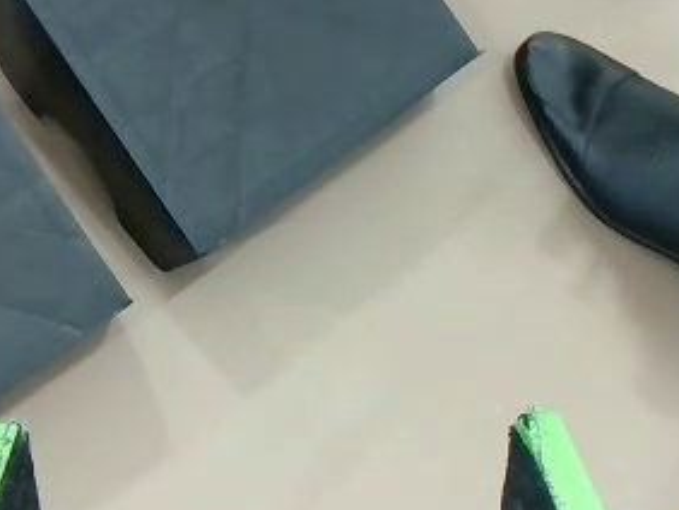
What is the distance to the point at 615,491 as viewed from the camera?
1.645 ft

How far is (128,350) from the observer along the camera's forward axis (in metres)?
0.452

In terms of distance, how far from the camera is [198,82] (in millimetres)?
430

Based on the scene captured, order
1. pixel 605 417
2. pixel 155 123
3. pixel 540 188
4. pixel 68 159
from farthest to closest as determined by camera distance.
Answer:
pixel 540 188
pixel 605 417
pixel 68 159
pixel 155 123

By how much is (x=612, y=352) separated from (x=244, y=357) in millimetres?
233

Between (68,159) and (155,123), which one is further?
(68,159)

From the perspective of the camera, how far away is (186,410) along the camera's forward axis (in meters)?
0.451

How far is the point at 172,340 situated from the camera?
46.1 centimetres

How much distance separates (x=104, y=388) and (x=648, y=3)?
500 millimetres

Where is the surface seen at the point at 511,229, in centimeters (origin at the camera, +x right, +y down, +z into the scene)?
(10.8, -1.5, 54.0)

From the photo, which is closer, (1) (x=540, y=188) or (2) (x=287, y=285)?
(2) (x=287, y=285)

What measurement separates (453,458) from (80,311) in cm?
22.4

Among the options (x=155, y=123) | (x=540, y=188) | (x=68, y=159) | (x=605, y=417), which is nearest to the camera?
(x=155, y=123)

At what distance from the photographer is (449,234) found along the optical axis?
52.7 centimetres

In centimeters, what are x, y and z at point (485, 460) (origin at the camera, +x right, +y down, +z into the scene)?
(8.5, 11.8, 48.6)

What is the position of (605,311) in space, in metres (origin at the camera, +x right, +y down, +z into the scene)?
(0.170, 0.037, 0.539)

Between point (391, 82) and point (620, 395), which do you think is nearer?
point (391, 82)

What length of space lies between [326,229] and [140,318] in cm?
12.0

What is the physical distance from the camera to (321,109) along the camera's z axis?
0.458 metres

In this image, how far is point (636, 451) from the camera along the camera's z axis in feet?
1.685

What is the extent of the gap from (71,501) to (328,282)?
0.614 ft

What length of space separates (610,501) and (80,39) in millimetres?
399

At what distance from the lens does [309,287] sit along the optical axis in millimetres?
492
